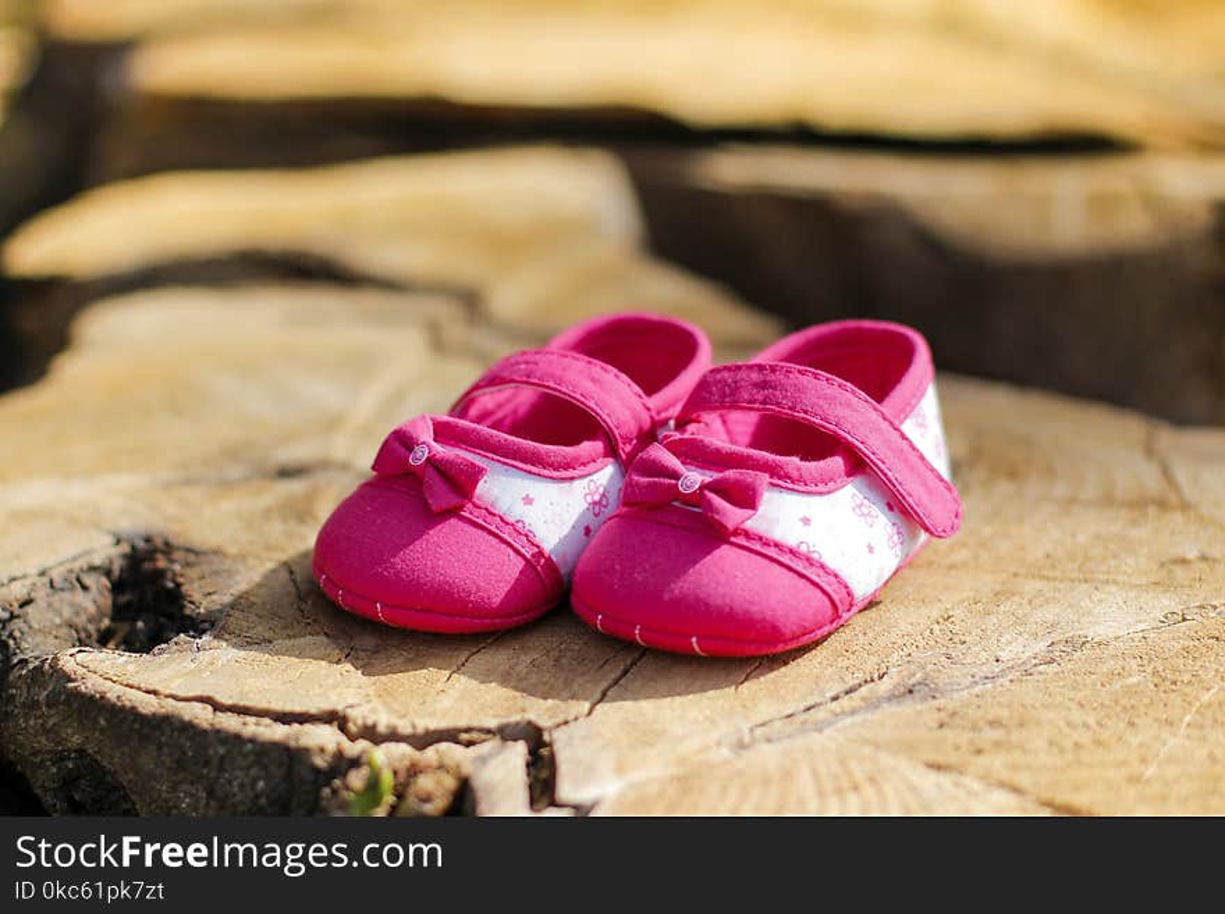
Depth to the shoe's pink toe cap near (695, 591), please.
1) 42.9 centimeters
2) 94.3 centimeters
1
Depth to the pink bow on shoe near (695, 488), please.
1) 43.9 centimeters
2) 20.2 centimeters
1
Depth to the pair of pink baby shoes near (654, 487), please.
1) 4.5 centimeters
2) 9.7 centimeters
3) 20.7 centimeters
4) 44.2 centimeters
4
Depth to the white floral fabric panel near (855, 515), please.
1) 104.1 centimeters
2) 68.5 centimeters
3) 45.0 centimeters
3
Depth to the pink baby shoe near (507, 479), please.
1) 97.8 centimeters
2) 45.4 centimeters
2
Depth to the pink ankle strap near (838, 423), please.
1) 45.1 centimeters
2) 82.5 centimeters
1
